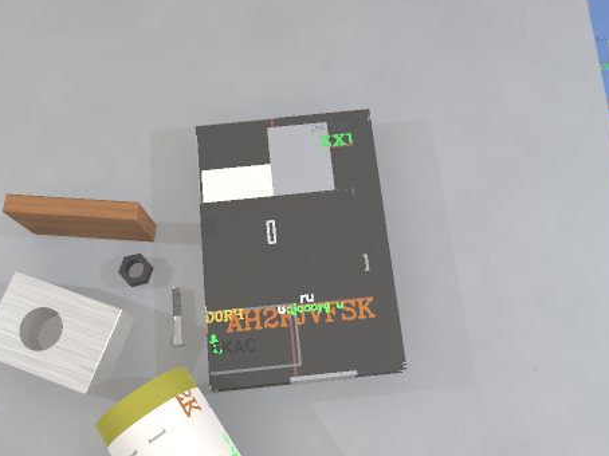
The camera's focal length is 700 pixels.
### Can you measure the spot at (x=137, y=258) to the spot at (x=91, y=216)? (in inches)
2.0 inches

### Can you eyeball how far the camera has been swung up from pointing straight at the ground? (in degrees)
16°

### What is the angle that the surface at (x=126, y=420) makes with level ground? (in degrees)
16°

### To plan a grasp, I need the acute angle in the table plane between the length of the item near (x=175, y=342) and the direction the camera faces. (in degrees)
4°

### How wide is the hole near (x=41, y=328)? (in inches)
1.1 inches

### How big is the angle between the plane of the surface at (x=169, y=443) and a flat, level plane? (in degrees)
10°

